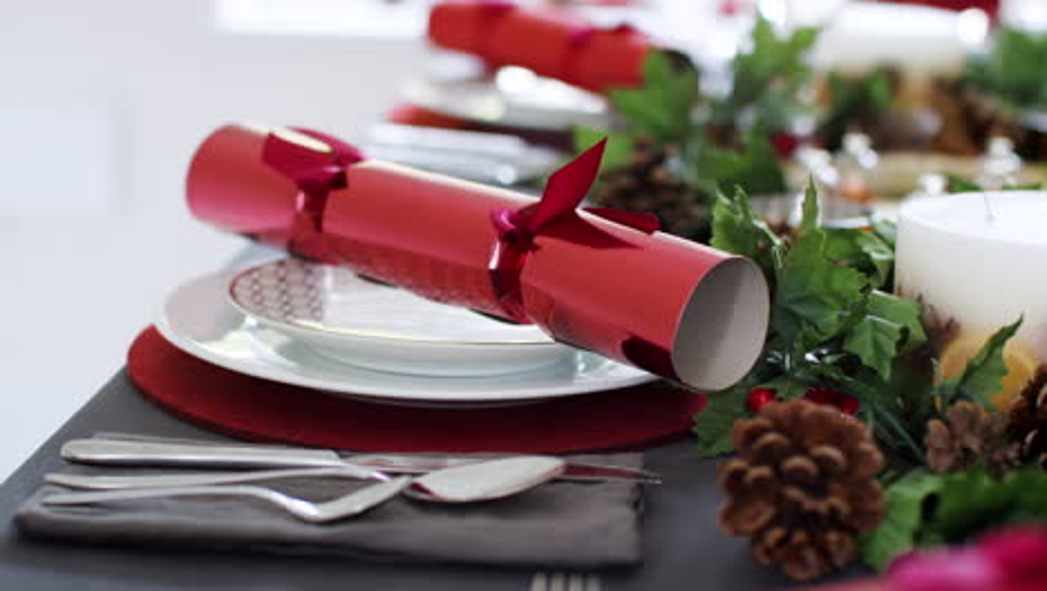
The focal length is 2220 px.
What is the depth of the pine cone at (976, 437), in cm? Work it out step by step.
Edges: (923, 444), (1017, 445)
Physical size across the line of sight ≈ 3.4 cm
Size in the image = √((1017 - 923)² + (445 - 444)²) = 94 px
Distance from the camera = focal length × physical size / size in the image = 2220 × 3.4 / 94 = 80.3 cm
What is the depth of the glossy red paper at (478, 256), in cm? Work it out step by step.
Edges: (212, 133), (770, 322)
Physical size across the line of sight ≈ 24.4 cm
Size in the image = √((770 - 212)² + (322 - 133)²) = 589 px
Distance from the camera = focal length × physical size / size in the image = 2220 × 24.4 / 589 = 92.0 cm
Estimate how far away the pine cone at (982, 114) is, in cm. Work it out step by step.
Edges: (939, 118), (1046, 127)
Physical size across the line of sight ≈ 10.8 cm
Size in the image = √((1046 - 939)² + (127 - 118)²) = 107 px
Distance from the camera = focal length × physical size / size in the image = 2220 × 10.8 / 107 = 224.1 cm
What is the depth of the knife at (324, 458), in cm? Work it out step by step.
Edges: (63, 447), (659, 477)
Physical size across the line of sight ≈ 22.6 cm
Size in the image = √((659 - 63)² + (477 - 447)²) = 597 px
Distance from the camera = focal length × physical size / size in the image = 2220 × 22.6 / 597 = 84.0 cm
